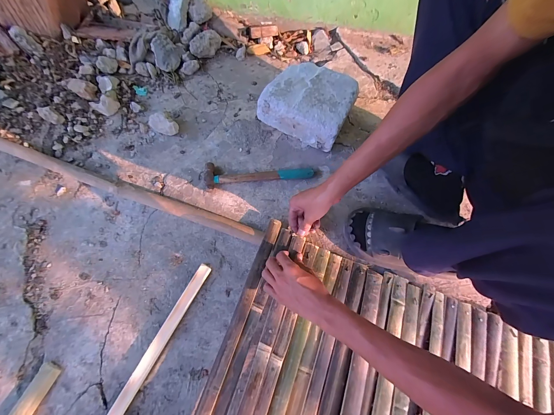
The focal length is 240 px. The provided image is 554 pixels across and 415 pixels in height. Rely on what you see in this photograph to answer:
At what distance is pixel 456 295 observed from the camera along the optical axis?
1.755 feet

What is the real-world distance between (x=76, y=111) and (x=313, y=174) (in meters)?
0.700

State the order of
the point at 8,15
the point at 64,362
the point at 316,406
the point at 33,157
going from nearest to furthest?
1. the point at 316,406
2. the point at 64,362
3. the point at 33,157
4. the point at 8,15

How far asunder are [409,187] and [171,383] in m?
0.685

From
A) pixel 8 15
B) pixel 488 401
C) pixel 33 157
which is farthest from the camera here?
pixel 8 15

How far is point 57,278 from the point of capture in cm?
54.2

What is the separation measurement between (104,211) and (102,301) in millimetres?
223

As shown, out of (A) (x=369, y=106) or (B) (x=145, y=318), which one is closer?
(B) (x=145, y=318)

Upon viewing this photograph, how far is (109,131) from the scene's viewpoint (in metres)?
0.684

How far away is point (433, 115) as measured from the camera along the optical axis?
37.6 cm

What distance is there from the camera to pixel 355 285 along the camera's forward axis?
0.513 m

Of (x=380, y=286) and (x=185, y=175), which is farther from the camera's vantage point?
(x=185, y=175)

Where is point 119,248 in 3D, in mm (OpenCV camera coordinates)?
(-380, 98, 570)

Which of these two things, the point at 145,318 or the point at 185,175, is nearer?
the point at 145,318

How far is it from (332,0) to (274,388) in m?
1.026

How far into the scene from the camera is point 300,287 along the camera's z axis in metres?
0.418

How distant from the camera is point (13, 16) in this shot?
69.0 centimetres

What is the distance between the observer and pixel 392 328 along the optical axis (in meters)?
0.483

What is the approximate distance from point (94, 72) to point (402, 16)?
0.973 metres

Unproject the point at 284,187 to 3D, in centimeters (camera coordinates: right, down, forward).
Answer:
(1.9, -5.2, 62.3)

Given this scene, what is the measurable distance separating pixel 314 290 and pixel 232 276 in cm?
20.7

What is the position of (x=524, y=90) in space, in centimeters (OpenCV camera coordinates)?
(31.4, -14.8, 30.1)

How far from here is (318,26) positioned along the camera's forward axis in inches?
31.83
